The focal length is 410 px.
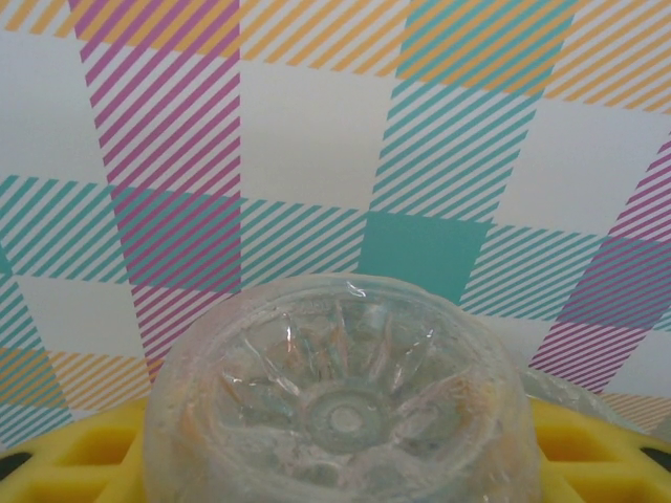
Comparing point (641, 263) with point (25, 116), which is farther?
point (641, 263)

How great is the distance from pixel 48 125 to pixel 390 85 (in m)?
0.207

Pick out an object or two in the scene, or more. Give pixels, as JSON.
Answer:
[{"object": "clear bottle", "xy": [341, 402]}]

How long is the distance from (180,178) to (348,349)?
21.0 cm

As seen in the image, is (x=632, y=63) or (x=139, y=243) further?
(x=139, y=243)

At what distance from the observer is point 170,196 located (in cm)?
27.7

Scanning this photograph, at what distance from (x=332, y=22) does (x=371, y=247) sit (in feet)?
0.488

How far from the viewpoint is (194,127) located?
0.249 metres

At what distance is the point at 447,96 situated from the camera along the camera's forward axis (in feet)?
0.786

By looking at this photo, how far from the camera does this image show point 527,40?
22.2cm

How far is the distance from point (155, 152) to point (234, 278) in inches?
4.26

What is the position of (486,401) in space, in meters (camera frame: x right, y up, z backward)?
(0.031, -0.029, -0.080)

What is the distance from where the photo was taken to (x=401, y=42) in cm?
22.3

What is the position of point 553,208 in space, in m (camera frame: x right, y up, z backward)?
(0.155, 0.031, -0.283)

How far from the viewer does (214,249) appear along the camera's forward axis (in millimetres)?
302

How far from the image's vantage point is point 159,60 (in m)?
0.227

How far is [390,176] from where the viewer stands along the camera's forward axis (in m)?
0.269

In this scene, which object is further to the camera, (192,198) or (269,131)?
(192,198)
